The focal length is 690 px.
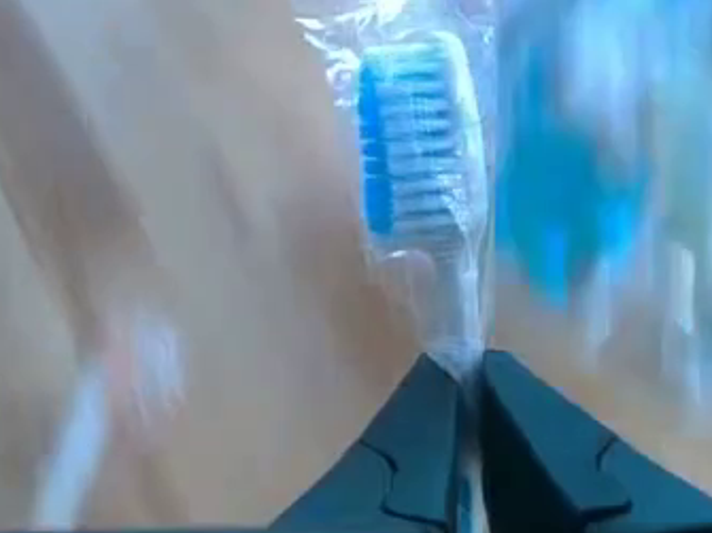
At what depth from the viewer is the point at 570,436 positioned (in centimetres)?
7.3

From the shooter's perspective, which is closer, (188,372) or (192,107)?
(188,372)

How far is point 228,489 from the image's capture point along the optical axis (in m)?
0.23

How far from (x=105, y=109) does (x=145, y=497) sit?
0.17m

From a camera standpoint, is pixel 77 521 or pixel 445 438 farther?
pixel 77 521

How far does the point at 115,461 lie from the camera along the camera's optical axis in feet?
0.75

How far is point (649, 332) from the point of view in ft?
0.88

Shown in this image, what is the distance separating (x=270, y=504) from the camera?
0.23 metres

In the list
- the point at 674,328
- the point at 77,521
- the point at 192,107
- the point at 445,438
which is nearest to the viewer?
the point at 445,438

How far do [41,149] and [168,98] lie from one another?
0.06 m

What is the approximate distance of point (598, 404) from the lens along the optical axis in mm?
253

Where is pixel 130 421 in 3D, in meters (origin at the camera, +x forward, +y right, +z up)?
(0.236, -0.075, -0.052)

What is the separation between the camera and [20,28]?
0.33m

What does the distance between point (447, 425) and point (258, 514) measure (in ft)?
0.54

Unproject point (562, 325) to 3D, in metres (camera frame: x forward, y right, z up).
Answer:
(0.269, 0.082, -0.024)

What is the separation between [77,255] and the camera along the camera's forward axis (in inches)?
10.54

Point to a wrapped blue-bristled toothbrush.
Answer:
(411,153)

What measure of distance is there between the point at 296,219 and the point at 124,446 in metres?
0.11
